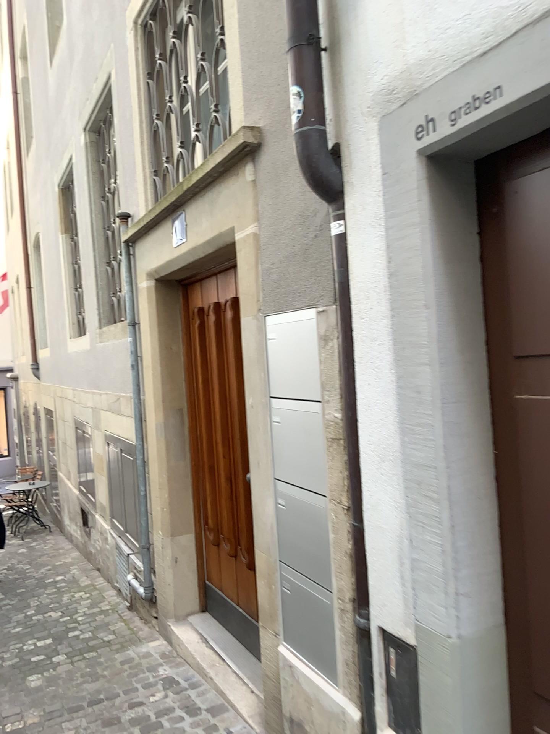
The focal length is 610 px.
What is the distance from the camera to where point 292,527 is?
227 cm

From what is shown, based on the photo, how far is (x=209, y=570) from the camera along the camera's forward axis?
12.6 ft

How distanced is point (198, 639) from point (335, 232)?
8.79 ft

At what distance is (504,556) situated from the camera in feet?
5.16

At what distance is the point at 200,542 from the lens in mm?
3916

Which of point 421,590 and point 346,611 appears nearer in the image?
point 421,590

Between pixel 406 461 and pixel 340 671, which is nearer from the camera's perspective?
pixel 406 461

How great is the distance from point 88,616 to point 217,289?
9.03ft

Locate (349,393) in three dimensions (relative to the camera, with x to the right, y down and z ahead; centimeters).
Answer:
(22, 8, 186)

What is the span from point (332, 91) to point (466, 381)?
933 mm

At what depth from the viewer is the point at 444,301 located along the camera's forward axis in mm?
1516

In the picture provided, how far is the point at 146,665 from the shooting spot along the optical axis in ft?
11.7

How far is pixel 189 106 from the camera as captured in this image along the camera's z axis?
3127 millimetres

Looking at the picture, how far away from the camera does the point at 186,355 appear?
3.76 metres

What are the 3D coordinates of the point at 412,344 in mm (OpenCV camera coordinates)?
(347, -53, 1562)

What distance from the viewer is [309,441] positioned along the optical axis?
6.97 ft

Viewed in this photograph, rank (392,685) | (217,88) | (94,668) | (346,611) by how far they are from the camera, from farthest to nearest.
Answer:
(94,668), (217,88), (346,611), (392,685)

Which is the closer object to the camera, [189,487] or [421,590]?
[421,590]

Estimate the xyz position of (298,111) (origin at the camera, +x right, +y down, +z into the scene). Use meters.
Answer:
(0.06, -0.73, 1.77)

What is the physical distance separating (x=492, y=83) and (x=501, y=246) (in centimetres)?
39

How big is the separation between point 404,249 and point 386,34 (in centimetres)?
54

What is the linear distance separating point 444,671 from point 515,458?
564mm

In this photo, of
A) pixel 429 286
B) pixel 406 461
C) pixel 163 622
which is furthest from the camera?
pixel 163 622
